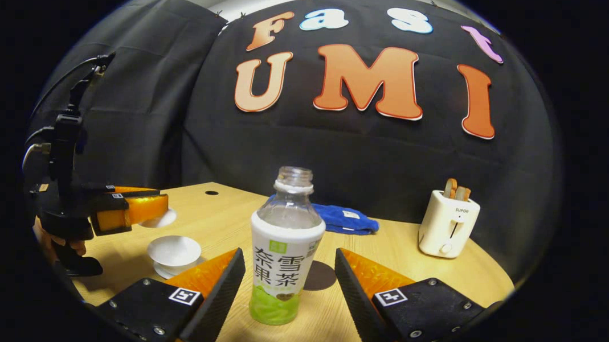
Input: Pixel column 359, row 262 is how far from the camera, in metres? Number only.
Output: 0.116
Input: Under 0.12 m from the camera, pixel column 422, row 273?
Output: no
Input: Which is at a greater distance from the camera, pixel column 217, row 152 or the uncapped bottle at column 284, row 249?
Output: pixel column 217, row 152
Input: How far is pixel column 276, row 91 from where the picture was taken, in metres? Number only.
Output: 0.665
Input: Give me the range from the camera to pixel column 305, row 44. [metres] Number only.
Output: 0.610
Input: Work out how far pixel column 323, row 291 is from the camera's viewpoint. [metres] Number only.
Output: 0.229
